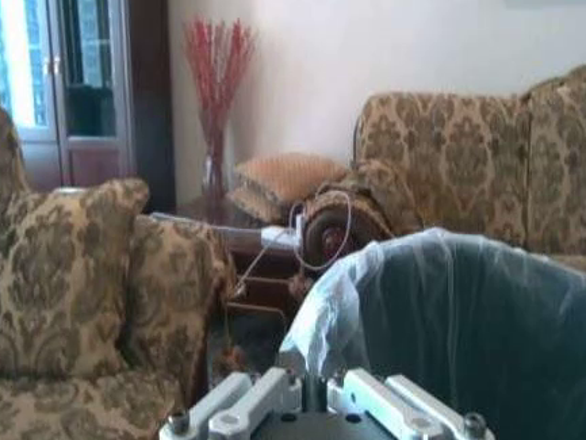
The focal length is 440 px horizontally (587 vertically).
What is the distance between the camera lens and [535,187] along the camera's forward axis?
194.2 centimetres

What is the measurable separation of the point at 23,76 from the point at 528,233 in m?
2.730

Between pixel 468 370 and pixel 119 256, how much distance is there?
1028 mm

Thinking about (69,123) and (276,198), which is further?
(69,123)

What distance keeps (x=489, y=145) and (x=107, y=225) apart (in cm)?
163.0

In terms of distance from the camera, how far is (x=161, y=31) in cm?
256.1

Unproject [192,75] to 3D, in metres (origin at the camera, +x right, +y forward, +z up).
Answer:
(-0.555, 2.409, 0.602)

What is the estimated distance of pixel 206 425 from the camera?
0.135 metres

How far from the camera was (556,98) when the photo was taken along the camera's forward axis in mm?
1952

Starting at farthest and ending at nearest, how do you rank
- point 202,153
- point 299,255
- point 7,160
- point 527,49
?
1. point 202,153
2. point 527,49
3. point 299,255
4. point 7,160

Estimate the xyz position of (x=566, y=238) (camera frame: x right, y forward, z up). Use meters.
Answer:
(1.173, 1.887, -0.060)

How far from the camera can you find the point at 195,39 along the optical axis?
2.356 metres

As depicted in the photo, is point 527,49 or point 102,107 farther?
point 102,107

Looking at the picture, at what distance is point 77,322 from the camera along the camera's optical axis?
1040 millimetres

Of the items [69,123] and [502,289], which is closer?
[502,289]

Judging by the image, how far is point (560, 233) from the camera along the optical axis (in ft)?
6.216

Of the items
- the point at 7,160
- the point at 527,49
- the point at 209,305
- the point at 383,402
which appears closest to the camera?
the point at 383,402

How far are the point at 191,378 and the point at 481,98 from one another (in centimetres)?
162.8

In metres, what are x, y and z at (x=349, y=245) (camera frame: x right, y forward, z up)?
(0.197, 1.537, -0.065)

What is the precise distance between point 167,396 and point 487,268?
0.892 meters

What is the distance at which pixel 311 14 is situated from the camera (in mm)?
2416

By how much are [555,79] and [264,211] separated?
1464mm

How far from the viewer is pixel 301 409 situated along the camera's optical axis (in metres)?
0.164
